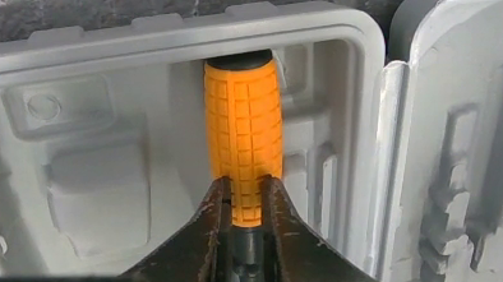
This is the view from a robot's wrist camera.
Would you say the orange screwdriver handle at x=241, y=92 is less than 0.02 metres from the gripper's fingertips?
No
